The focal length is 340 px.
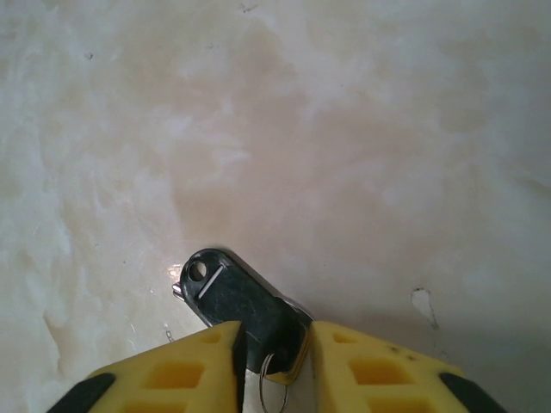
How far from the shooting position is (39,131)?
0.536 feet

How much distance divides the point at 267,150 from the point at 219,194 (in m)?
0.024

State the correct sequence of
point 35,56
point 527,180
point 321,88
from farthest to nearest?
1. point 35,56
2. point 321,88
3. point 527,180

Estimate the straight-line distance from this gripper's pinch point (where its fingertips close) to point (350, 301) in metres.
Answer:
0.025

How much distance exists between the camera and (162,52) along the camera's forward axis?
0.480 ft

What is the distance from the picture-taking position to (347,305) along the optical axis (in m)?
0.102

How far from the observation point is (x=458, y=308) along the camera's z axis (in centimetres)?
9.2

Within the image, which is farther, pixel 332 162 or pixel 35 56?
pixel 35 56

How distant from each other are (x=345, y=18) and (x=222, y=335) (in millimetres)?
113

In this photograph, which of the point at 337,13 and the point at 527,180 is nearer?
the point at 527,180

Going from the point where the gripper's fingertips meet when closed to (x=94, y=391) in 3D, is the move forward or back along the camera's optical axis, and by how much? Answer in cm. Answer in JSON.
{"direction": "back", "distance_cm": 3.5}

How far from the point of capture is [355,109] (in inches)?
4.44

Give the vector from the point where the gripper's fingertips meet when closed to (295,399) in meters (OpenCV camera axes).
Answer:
(0.005, 0.022, 0.009)

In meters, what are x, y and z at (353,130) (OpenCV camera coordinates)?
(0.026, -0.026, 0.112)

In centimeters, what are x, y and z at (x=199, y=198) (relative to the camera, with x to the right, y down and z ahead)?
(-2.8, -0.4, 12.6)

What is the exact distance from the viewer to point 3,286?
0.496 feet

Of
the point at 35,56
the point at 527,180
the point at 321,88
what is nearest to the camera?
the point at 527,180

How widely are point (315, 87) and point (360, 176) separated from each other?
0.121ft

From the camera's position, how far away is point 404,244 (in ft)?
0.328

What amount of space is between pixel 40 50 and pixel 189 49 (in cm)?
9.4

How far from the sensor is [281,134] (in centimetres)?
12.0

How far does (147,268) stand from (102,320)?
0.091ft

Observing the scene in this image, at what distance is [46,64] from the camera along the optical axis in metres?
0.171

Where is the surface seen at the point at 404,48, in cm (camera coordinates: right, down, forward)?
(4.3, -5.3, 11.1)

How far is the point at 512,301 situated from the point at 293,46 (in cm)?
10.8

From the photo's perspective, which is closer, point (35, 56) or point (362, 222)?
point (362, 222)

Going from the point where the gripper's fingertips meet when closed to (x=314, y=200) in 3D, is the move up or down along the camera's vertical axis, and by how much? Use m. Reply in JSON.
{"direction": "up", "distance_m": 0.038}
